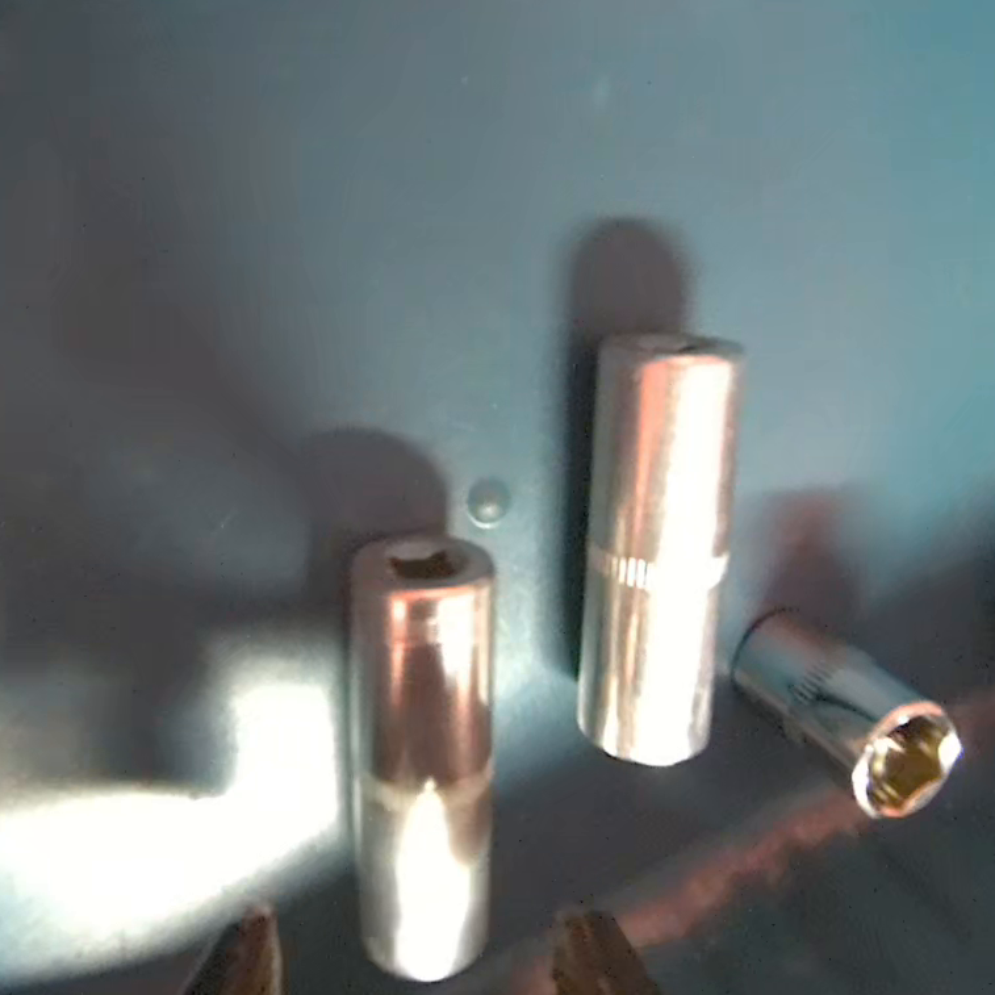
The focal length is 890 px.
- I'm wondering whether the long chrome socket is less wide than 0.038 metres.
- Yes
- How long is the long chrome socket please? Answer in meters.
- 0.053 metres
- If I'm looking through this camera, how far away is the long chrome socket? Answer in meters.
- 0.101 metres
